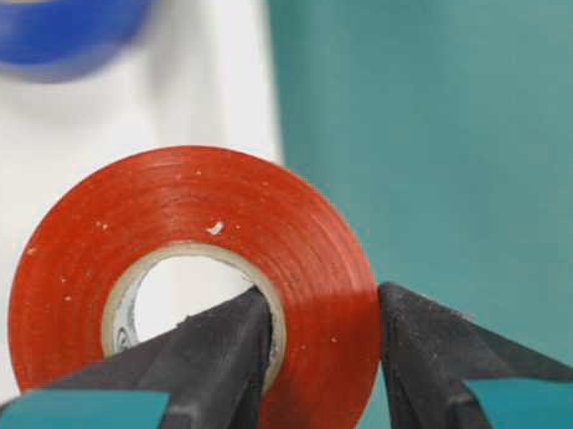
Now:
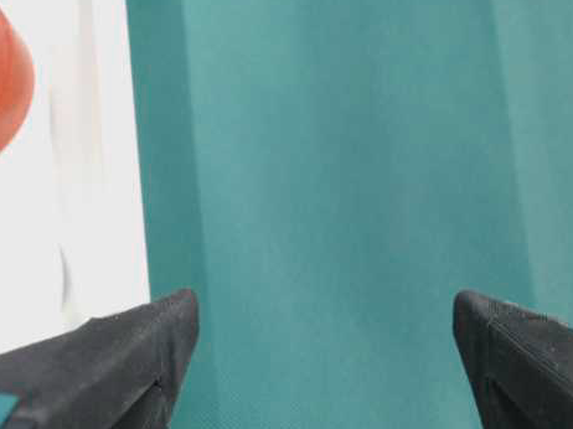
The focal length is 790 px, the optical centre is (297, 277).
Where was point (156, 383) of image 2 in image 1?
on the gripper
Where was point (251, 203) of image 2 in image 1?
hidden
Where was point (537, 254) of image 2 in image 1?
out of view
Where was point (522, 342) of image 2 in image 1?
on the gripper
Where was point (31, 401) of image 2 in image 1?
on the gripper
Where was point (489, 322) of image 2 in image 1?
on the gripper
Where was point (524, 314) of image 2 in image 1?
on the gripper
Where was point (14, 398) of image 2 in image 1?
on the gripper
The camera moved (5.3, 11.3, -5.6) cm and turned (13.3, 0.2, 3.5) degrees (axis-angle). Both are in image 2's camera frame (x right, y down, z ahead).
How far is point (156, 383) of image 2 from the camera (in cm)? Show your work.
Same point in image 1: it moves with the camera, so can't triangulate
Estimated depth ≈ 14.6 cm
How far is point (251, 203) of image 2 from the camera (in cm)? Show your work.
Same point in image 1: hidden, so can't triangulate
Estimated depth ≈ 28.4 cm
